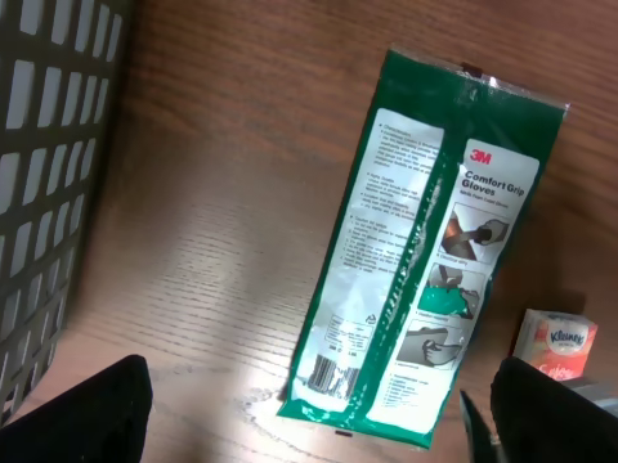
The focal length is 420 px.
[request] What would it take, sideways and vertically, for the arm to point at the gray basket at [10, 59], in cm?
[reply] Go 10.9 centimeters left and 6.2 centimeters up.
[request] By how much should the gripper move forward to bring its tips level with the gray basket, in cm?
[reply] 8.8 centimeters in the pointing direction.
